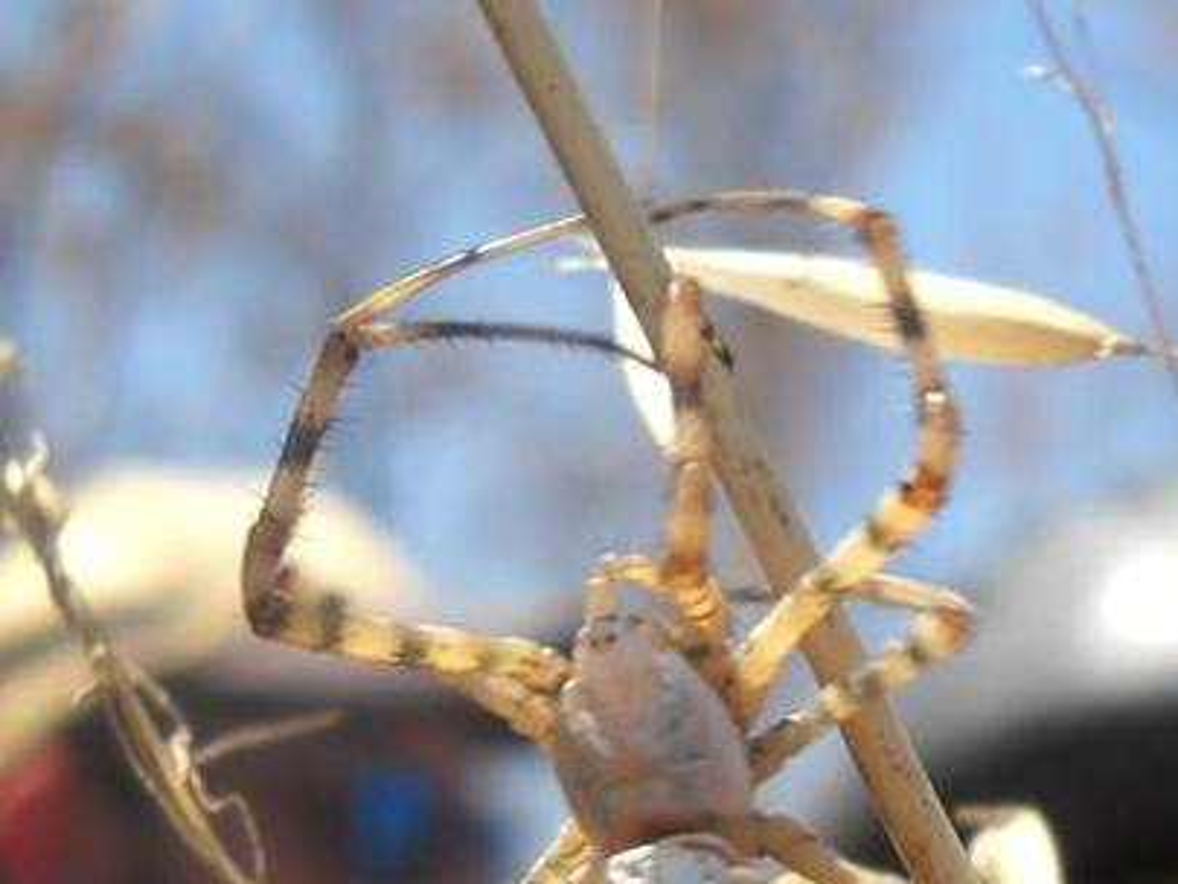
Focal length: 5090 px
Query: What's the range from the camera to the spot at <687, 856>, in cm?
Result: roughly 53.4 cm
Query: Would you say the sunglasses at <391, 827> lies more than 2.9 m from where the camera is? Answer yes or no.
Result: no
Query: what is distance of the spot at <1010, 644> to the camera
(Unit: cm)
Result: roughly 133.2 cm
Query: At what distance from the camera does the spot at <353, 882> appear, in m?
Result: roughly 2.011 m
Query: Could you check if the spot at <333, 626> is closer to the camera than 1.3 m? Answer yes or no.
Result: yes
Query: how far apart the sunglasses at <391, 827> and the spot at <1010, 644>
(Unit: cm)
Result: roughly 72.9 cm
